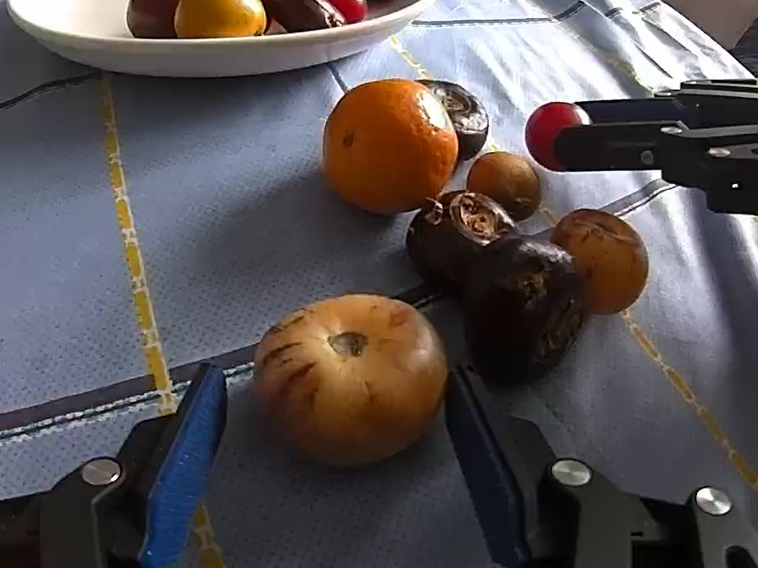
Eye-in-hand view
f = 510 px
> Suppose the orange at (389, 137) gets carried past the dark round fruit at (522, 285) to its far side. Would it go right or left across the image?
right
> Suppose the dark round fruit at (522, 285) and the orange at (389, 137) swapped spots. In the image, which side of the dark round fruit at (522, 285) would the orange at (389, 137) then be on: right or left?
right
